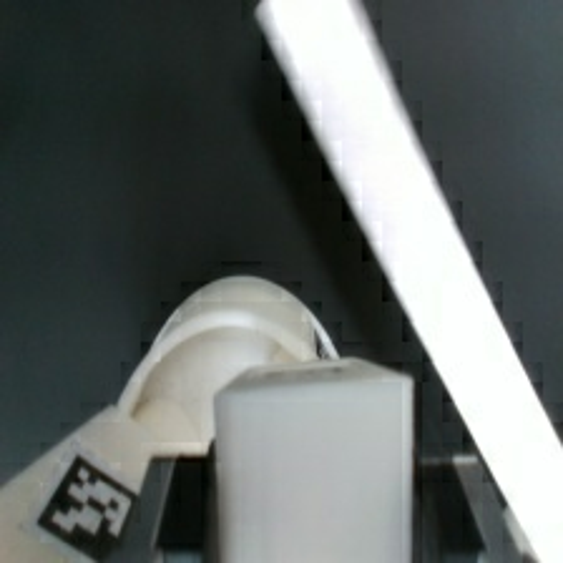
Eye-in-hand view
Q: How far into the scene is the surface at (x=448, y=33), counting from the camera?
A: 14.1 cm
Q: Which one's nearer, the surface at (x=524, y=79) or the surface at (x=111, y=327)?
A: the surface at (x=524, y=79)
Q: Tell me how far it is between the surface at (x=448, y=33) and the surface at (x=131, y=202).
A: 12.4 cm
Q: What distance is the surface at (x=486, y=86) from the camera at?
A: 14.3 cm
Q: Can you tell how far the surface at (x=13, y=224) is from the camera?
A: 16.1 cm
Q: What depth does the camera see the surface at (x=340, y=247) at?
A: 15.6 cm
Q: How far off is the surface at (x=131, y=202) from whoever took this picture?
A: 15.7 cm
